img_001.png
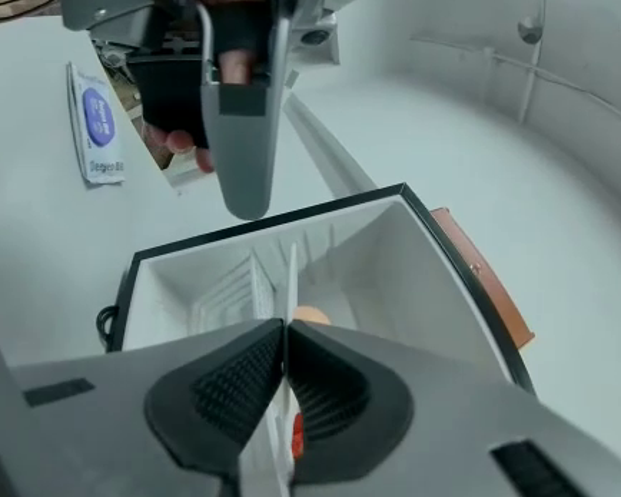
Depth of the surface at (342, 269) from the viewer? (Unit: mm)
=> 432
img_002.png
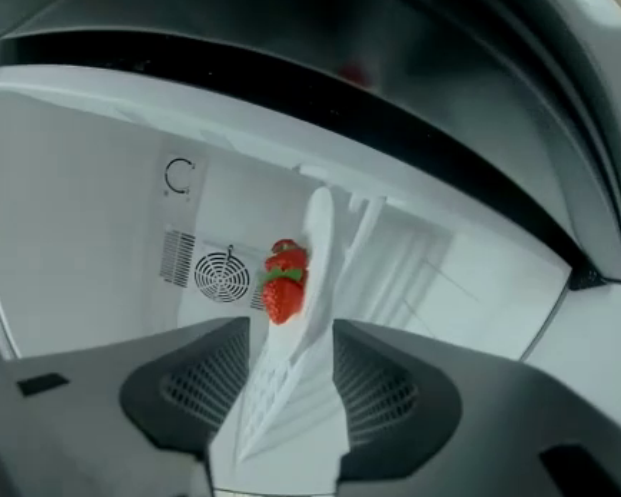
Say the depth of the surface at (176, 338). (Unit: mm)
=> 69
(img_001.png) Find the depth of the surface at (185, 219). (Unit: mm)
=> 594
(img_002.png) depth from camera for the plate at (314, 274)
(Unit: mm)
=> 143
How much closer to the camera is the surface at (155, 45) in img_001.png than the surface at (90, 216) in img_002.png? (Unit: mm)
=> 88
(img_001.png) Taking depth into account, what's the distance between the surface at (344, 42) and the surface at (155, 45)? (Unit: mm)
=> 2802
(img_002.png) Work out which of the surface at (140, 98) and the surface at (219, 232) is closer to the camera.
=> surface at (140, 98)
